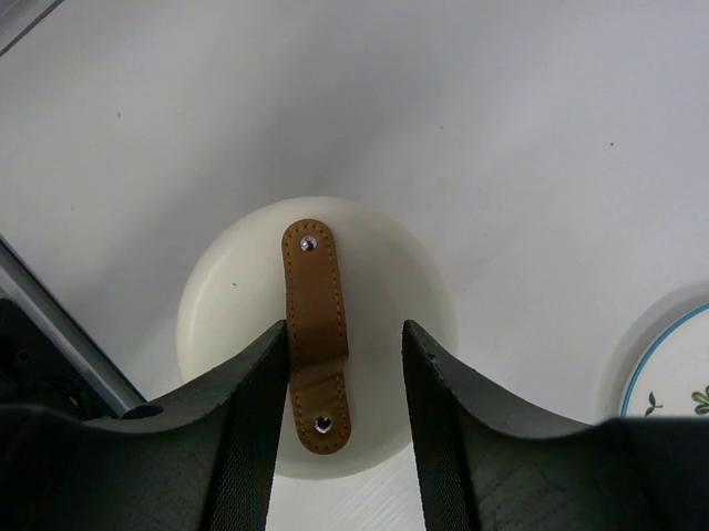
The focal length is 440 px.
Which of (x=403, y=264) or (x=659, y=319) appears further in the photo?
(x=659, y=319)

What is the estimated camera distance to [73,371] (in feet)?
1.044

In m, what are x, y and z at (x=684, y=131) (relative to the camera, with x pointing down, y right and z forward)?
(-0.102, 0.244, 0.318)

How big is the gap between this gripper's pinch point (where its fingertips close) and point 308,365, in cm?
1.8

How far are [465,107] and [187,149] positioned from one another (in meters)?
0.210

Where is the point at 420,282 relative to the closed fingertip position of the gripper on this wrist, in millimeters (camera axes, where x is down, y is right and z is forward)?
(-15, 29, 19)

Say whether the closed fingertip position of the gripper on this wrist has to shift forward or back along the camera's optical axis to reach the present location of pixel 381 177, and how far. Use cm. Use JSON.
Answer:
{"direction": "forward", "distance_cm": 17.2}

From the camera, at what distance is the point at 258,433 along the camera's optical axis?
10.3cm

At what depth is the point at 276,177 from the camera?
12.68 inches

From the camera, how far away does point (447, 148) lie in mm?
320

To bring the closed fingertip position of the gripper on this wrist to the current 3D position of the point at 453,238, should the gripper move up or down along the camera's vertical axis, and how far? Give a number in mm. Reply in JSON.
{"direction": "up", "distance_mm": 43}

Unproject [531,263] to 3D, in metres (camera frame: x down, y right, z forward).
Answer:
(-0.004, 0.130, 0.318)

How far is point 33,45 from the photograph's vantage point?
0.326 metres

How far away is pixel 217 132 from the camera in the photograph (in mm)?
323

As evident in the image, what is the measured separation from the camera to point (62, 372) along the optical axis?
1.032ft

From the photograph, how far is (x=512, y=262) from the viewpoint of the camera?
1.045ft

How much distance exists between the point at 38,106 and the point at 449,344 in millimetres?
354

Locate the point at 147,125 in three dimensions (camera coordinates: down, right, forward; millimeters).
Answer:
(-108, -155, 324)

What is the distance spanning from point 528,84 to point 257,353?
0.303 m

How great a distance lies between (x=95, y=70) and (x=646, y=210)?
426 millimetres

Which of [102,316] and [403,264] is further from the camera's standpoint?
[102,316]

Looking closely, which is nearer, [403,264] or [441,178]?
[403,264]

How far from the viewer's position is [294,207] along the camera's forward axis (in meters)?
0.171

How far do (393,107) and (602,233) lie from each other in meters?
0.180

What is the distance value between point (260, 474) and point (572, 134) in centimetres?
31.9
